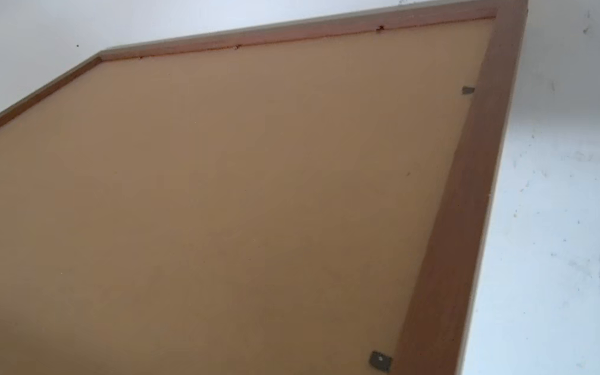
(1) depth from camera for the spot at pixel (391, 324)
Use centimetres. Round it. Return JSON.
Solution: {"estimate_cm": 12}
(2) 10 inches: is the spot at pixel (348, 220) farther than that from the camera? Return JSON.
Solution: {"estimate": false}
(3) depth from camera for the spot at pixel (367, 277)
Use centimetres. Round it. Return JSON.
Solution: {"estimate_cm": 13}
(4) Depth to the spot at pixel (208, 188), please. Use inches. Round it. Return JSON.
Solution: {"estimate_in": 7}
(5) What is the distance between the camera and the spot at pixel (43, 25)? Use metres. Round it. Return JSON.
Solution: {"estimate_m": 0.56}
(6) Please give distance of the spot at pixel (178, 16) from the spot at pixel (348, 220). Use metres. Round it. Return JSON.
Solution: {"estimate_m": 0.37}
